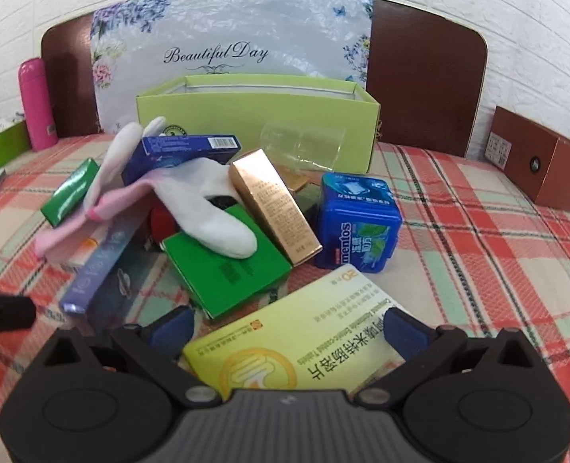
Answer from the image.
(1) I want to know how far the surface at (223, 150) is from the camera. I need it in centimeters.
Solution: 27.5 cm
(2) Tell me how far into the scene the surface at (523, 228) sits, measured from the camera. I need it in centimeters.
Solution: 28.0 cm
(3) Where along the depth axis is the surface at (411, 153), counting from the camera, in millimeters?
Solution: 408 mm
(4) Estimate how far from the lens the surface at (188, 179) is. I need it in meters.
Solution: 0.217 m
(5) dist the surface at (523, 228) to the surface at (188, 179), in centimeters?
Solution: 37.6 cm
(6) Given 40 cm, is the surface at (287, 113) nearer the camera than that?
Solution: yes
